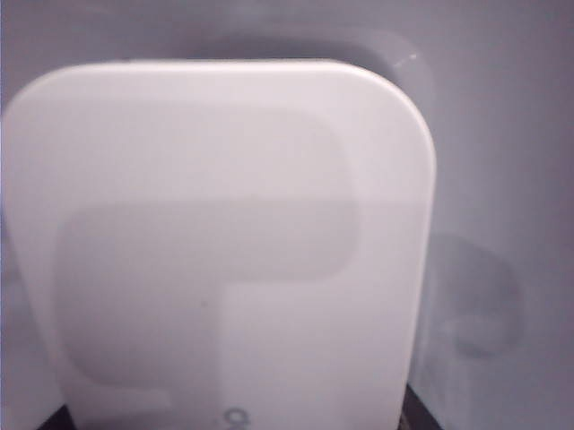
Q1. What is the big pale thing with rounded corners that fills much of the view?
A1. a smooth white object, exact kind unclear

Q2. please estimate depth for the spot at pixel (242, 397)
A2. around 7.4cm

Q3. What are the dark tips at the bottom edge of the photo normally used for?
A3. gripping and holding objects

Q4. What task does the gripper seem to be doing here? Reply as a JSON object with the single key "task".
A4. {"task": "holding or picking up a white object with rounded corners"}

